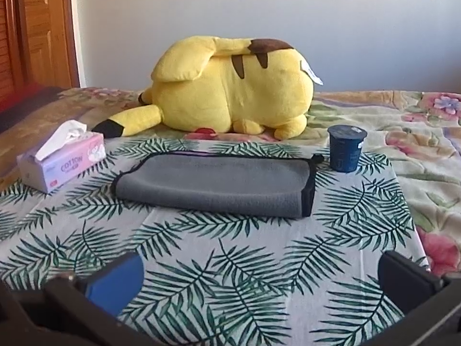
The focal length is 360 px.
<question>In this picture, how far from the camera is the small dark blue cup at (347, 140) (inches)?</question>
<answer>Maybe 22.4 inches.</answer>
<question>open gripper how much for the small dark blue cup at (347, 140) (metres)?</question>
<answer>roughly 0.053 metres</answer>
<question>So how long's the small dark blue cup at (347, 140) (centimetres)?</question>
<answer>Looks like 8.2 centimetres.</answer>
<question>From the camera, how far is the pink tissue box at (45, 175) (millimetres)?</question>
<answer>Roughly 503 millimetres.</answer>
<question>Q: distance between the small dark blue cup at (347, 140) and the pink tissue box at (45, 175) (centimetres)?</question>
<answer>Looks like 49.9 centimetres.</answer>
